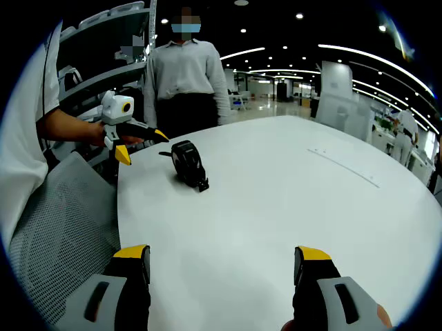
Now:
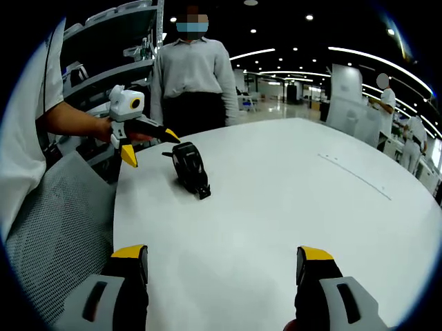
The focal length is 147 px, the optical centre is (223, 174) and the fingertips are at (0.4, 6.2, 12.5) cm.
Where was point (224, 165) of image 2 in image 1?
[220, 161]
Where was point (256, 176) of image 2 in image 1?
[250, 171]
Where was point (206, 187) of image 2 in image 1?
[204, 180]
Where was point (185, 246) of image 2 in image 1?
[185, 244]
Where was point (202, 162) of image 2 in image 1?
[199, 158]
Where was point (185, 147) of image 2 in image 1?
[184, 145]
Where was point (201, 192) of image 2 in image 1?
[200, 185]
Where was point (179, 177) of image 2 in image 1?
[179, 173]
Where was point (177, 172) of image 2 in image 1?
[176, 169]
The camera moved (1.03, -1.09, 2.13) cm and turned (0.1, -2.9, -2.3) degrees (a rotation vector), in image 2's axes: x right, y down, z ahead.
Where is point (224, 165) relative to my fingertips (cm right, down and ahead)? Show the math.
Same point in image 1: (220, 161)
Lens distortion: small
Corrected for the turn = (220, 161) rotated by (-0.1, 2.9, 2.3) degrees = (228, 161)
Disparity in x = 228 - 224 = 4 px, too small to triangulate
Depth ≈ 37.7 cm
Right of the camera ≈ 0.4 cm
Down from the camera ≈ -2.5 cm
Offset = (right, down, depth) - fingertips = (0.4, -2.5, 37.7) - (0.4, 6.2, 12.5) = (0.0, -8.7, 25.2) cm
Would closing now pinch that exact spot? no
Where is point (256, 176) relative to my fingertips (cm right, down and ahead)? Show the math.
Same point in image 1: (250, 171)
Lens distortion: small
Corrected for the turn = (250, 171) rotated by (-0.1, 2.9, 2.3) degrees = (258, 172)
Disparity in y = 172 - 176 = -4 px, too small to triangulate
Depth ≈ 31.3 cm
Right of the camera ≈ 7.3 cm
Down from the camera ≈ 0.5 cm
Offset = (right, down, depth) - fingertips = (7.3, 0.5, 31.3) - (0.4, 6.2, 12.5) = (6.9, -5.7, 18.8) cm
Would closing now pinch that exact spot? no
